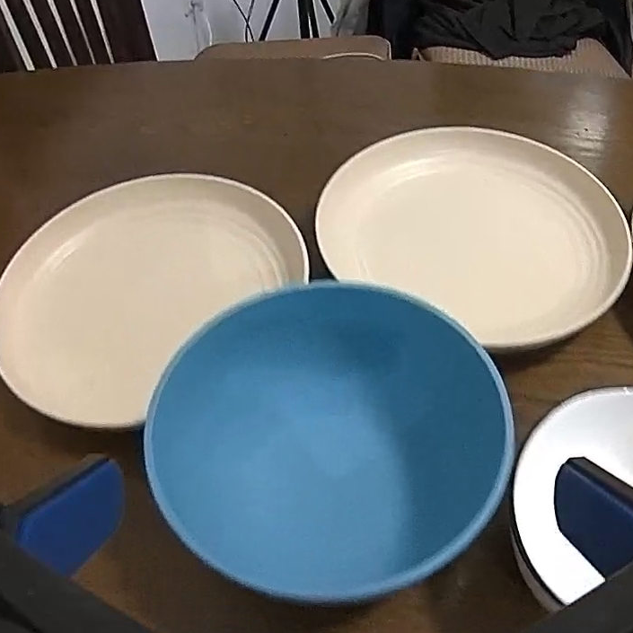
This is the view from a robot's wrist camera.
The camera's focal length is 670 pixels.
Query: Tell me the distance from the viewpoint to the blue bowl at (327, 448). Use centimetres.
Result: 33.5 centimetres
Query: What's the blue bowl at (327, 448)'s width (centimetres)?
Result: 15.2 centimetres
